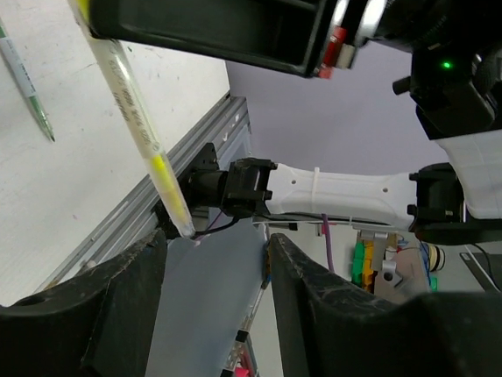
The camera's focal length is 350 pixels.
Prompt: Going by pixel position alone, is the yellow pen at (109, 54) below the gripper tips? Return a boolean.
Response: False

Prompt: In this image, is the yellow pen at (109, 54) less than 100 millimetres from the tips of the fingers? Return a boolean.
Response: True

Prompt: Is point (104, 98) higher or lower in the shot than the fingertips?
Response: Higher

